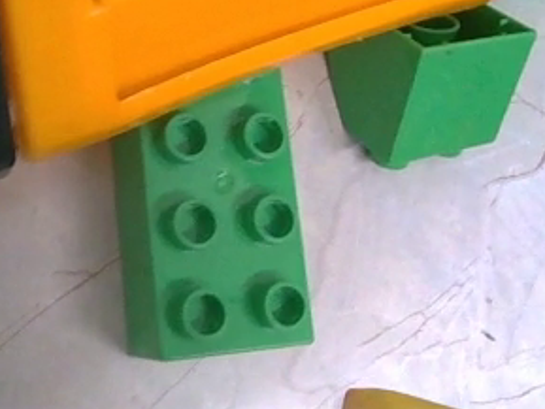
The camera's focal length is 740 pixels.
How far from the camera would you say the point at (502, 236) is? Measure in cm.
about 19.8 centimeters

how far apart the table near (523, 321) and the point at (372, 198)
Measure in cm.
about 5.0 centimeters

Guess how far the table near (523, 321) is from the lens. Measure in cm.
about 19.7 centimeters

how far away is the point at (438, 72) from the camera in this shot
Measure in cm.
about 16.0 centimeters

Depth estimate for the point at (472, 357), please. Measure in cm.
about 18.8 centimeters

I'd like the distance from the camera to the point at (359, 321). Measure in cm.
about 17.5 centimeters

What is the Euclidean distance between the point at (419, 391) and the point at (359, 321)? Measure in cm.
about 2.2 centimeters

